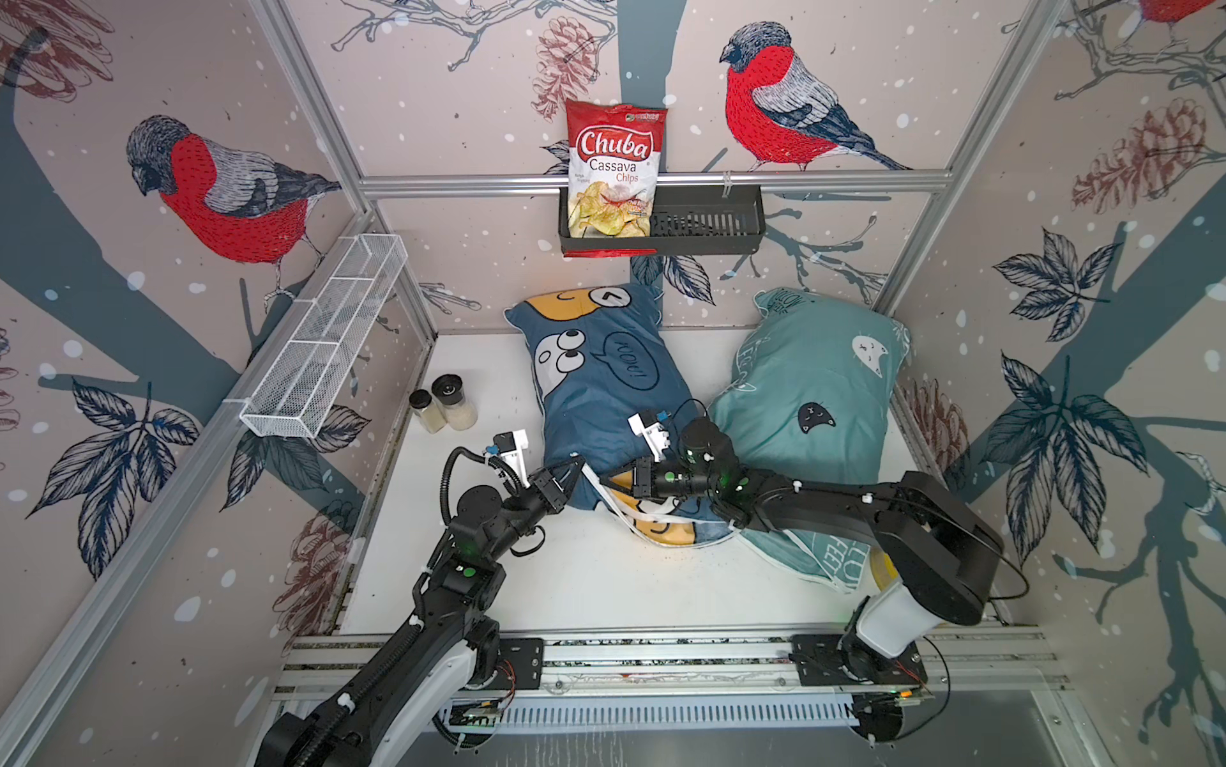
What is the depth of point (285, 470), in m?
0.774
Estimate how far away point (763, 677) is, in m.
0.735
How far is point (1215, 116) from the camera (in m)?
0.522
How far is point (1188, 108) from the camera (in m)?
0.546
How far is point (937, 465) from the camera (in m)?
1.023
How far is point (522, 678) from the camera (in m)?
0.728
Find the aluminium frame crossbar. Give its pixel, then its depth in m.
(817, 185), 0.943 m
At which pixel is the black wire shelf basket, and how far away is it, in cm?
(689, 224), 108.3 cm
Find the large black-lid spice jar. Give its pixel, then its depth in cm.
(447, 388), 97.1 cm
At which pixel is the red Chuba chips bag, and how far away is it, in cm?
(614, 152), 84.3 cm
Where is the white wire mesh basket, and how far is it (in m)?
(328, 328), 0.812 m
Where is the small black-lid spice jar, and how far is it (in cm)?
(420, 400), 98.4 cm
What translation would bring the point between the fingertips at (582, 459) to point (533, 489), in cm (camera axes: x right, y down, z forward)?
-6.7, 3.3, -7.0
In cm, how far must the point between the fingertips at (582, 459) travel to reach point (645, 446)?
10.9
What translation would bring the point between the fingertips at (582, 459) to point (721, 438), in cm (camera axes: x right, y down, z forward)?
20.6, -5.3, -12.0
